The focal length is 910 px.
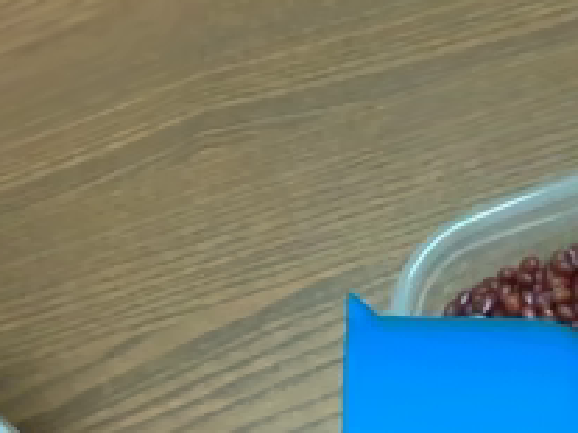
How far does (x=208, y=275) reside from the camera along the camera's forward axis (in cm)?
40.2

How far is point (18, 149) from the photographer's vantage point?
0.462 meters

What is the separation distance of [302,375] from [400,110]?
0.128 m

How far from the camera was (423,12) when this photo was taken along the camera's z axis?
430 mm

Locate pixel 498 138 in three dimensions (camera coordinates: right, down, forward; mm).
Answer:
(91, -34, 391)

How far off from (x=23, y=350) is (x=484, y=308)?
212mm

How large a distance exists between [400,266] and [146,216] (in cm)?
12.2

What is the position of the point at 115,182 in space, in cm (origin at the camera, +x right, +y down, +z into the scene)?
(-7.9, -1.5, 43.6)

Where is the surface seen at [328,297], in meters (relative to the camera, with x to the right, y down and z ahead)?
(0.017, 0.035, 0.381)

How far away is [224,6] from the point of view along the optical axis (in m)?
0.464

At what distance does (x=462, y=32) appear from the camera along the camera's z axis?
0.420 meters

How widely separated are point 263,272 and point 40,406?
4.43 inches

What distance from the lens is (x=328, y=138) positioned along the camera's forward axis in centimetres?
41.5

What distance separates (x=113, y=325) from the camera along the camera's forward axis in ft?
1.327

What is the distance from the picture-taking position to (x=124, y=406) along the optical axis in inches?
15.21

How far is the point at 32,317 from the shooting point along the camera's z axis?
41.8 centimetres
